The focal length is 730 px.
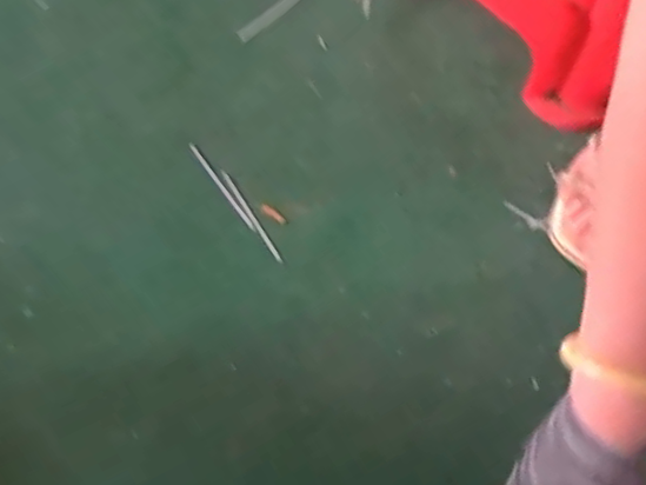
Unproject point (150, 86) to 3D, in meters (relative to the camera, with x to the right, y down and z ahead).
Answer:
(-0.186, -0.167, 0.781)

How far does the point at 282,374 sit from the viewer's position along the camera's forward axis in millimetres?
709

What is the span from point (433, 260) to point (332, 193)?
128 millimetres

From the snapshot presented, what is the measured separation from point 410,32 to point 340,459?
0.492 meters

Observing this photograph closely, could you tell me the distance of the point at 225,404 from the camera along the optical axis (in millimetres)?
702

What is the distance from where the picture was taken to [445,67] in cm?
83.9

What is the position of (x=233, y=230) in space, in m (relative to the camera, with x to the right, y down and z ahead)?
(-0.093, -0.013, 0.754)

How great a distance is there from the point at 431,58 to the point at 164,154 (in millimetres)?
326

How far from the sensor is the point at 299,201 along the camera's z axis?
0.772 meters

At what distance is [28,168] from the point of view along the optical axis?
28.84 inches

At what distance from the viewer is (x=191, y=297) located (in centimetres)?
73.1

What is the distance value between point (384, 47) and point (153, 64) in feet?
0.873

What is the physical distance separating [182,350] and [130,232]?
0.443ft

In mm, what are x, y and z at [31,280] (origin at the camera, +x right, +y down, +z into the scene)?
(-289, 38, 719)

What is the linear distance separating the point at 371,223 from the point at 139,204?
243 millimetres

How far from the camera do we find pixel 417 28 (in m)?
0.860

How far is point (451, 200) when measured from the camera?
30.73 inches

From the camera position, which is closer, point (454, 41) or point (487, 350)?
point (487, 350)

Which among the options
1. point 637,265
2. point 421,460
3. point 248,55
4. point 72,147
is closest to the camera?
point 637,265

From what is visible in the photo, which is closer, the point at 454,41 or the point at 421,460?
the point at 421,460

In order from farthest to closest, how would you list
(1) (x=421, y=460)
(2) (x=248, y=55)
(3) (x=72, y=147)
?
1. (2) (x=248, y=55)
2. (3) (x=72, y=147)
3. (1) (x=421, y=460)

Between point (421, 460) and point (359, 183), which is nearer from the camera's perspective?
point (421, 460)

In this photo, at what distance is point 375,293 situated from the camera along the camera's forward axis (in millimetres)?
739
